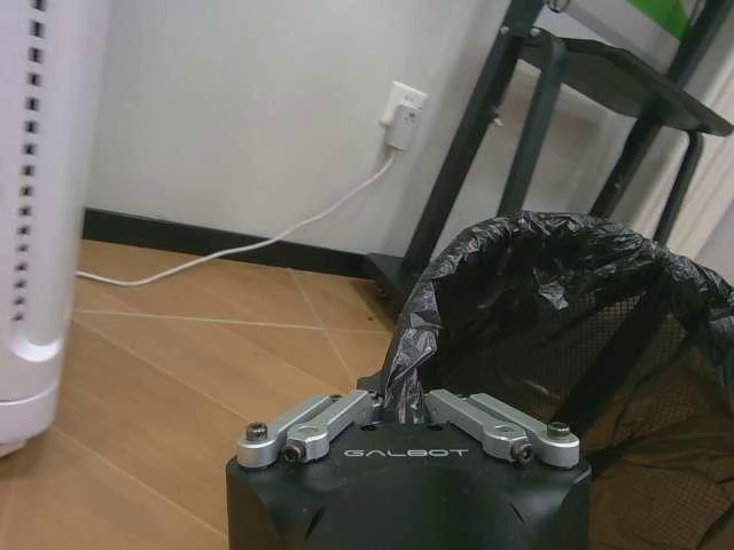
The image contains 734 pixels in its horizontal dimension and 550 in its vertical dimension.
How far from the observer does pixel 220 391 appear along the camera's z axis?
1.941ft

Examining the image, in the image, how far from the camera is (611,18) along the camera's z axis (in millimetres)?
1024

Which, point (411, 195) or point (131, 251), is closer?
point (131, 251)

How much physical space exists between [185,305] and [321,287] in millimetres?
311

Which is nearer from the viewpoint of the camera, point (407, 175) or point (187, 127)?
point (187, 127)

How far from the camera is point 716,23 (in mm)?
1006

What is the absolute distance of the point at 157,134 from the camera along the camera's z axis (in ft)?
2.486

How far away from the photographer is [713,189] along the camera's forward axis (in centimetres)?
126.1

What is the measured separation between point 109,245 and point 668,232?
1.177m

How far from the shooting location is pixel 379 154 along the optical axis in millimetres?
945

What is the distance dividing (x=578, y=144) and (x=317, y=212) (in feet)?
2.365

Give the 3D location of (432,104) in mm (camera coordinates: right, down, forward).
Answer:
(134, -372, 943)

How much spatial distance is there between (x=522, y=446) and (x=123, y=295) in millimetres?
713

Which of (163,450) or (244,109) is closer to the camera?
(163,450)

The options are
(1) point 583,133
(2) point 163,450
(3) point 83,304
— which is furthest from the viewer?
(1) point 583,133

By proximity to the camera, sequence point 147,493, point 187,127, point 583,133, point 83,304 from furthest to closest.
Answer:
1. point 583,133
2. point 187,127
3. point 83,304
4. point 147,493

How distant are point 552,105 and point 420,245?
13.96 inches

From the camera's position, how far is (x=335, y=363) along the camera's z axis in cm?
74.2

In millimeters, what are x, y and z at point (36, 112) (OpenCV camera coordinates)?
(-196, -100, 263)

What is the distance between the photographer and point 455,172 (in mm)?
884

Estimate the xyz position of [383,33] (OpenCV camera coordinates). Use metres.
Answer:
(0.027, -0.462, 0.833)

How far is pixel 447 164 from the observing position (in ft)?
2.922

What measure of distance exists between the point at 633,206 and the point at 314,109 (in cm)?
88.6
